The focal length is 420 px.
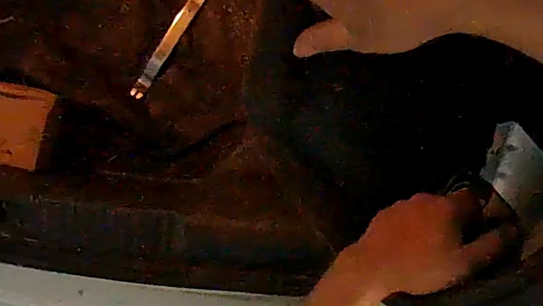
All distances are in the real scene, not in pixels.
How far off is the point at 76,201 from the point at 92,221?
0.041 meters

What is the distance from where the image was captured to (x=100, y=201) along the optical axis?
696mm

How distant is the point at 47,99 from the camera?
0.659 m

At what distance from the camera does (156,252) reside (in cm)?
71.2

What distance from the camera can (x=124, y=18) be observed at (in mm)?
684

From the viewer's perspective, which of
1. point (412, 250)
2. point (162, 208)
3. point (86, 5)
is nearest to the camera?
point (412, 250)

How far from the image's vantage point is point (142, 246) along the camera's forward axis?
2.323ft

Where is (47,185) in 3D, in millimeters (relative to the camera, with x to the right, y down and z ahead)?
(-341, 49, 655)

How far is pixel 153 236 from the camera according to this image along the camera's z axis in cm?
71.6

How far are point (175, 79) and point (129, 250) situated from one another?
29.3cm

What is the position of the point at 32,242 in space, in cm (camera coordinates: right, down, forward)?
(-34.4, 12.9, 62.3)

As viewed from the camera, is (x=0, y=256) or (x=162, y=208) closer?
(x=0, y=256)

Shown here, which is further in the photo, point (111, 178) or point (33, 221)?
point (111, 178)

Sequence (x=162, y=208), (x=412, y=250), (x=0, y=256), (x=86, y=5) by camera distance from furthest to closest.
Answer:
(x=162, y=208)
(x=86, y=5)
(x=0, y=256)
(x=412, y=250)

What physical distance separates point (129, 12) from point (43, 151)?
25.6 cm

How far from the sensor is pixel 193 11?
0.683 metres

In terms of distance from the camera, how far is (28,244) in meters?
0.622

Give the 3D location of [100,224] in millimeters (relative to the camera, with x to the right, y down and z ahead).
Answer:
(-272, 113, 683)

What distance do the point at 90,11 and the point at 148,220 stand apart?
1.138 feet

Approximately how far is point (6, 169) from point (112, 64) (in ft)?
0.734

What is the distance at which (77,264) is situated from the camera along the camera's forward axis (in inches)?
25.75

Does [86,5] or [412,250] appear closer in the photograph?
[412,250]

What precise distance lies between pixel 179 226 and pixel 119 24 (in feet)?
1.145
